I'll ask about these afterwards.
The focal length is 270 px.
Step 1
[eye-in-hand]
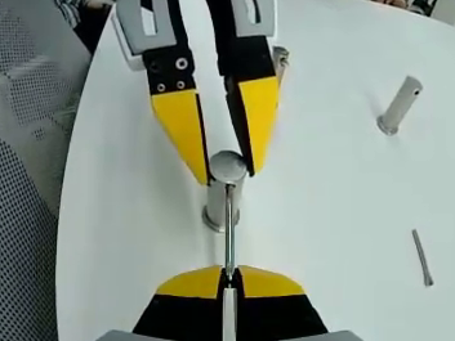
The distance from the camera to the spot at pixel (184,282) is 0.10 m.
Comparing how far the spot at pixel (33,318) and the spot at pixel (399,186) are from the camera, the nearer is the spot at pixel (33,318).
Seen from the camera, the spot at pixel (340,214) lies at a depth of 0.20 m.
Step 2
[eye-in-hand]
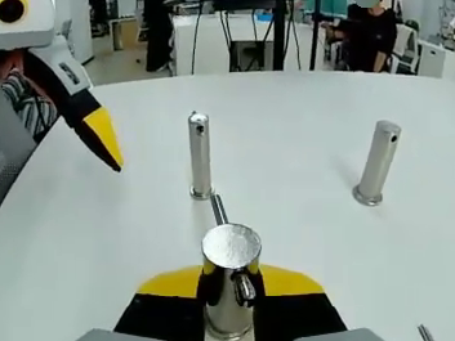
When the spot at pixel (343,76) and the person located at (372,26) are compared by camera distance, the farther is the person located at (372,26).
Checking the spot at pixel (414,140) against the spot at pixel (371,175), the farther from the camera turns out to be the spot at pixel (414,140).
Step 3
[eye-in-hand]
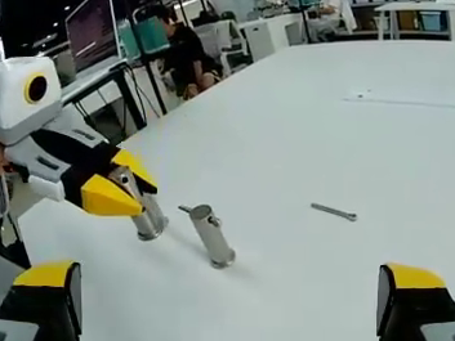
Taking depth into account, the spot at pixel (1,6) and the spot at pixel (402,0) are 6.83 m apart.
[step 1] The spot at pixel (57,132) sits 0.23 m from the camera.
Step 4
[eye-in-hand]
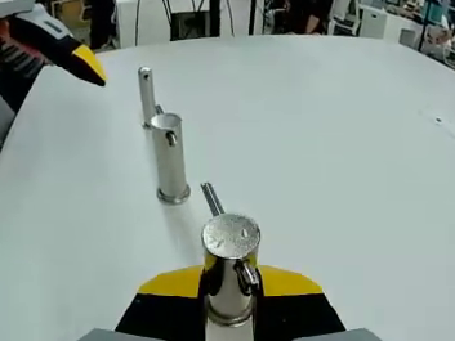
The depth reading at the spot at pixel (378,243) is 0.17 m.
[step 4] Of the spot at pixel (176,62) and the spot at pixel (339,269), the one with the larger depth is the spot at pixel (176,62).
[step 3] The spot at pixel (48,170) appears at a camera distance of 0.18 m.
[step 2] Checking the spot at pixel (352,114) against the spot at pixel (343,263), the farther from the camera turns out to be the spot at pixel (352,114).
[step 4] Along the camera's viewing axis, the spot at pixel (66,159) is 0.23 m out.
